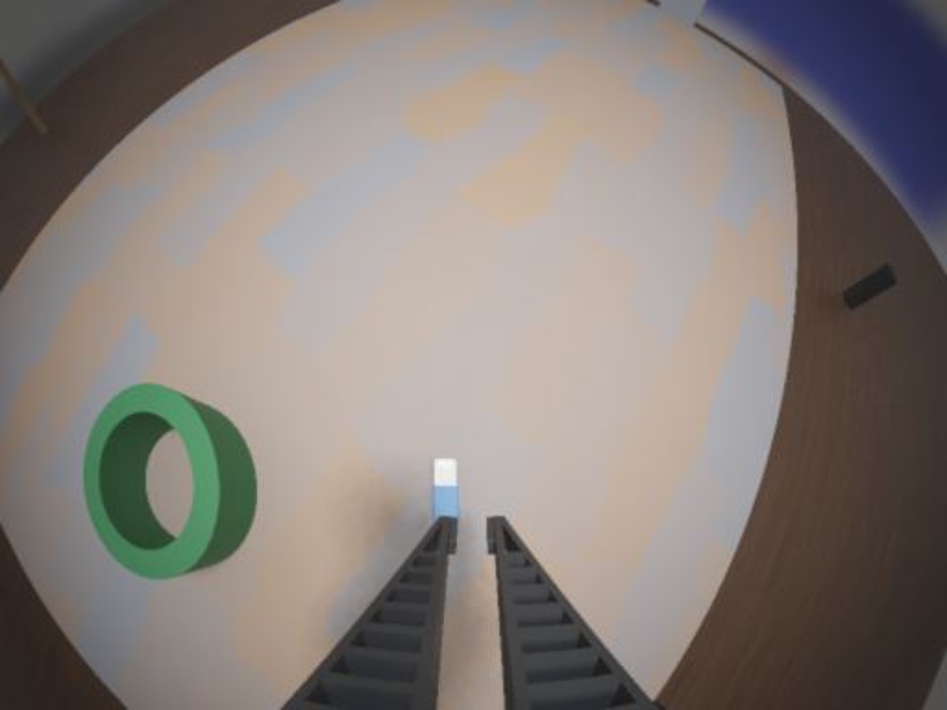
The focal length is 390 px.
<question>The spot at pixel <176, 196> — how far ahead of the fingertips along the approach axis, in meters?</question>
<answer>Roughly 0.148 meters.</answer>
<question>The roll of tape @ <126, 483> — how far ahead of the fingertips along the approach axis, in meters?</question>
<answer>Roughly 0.027 meters.</answer>
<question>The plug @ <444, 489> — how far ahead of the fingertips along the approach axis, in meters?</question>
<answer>Roughly 0.065 meters.</answer>
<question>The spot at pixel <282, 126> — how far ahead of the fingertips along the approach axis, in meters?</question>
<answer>Roughly 0.193 meters.</answer>
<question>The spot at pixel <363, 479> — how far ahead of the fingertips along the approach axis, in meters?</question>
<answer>Roughly 0.073 meters.</answer>
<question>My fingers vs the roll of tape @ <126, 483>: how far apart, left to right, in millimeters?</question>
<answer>Left: 217 millimeters.</answer>
